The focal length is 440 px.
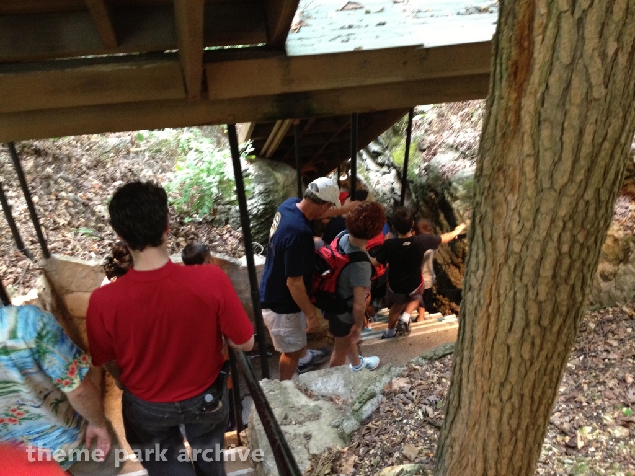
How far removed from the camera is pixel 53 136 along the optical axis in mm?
2516

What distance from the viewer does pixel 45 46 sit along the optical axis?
2.10 metres

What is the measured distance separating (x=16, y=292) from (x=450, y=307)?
251 inches

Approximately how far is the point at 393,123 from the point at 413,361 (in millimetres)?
3752

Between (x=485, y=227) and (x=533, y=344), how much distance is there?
1.26 feet

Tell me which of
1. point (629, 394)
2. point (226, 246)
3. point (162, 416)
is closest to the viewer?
point (162, 416)

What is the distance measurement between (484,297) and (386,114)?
4920mm

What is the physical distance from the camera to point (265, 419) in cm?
170

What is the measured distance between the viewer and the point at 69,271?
5023 millimetres

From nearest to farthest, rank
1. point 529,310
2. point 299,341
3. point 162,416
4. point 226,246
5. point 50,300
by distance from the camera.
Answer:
point 529,310, point 162,416, point 299,341, point 50,300, point 226,246

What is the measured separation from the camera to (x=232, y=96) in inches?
93.9

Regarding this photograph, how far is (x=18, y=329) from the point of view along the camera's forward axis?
150 cm

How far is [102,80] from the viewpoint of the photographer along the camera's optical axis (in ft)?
7.22

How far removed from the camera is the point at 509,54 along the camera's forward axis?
1007 mm

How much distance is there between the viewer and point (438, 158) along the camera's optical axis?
310 inches

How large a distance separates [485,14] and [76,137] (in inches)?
230

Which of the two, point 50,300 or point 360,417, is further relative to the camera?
point 50,300

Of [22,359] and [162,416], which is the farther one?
[162,416]

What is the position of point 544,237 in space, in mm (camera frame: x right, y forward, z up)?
(574, 1103, 1)

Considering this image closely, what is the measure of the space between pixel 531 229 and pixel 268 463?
210 centimetres

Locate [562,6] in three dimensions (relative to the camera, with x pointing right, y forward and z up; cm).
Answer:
(51, 91, 48)

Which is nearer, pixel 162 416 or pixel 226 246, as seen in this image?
pixel 162 416

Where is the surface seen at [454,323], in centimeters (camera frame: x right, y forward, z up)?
(156, 496, -98)
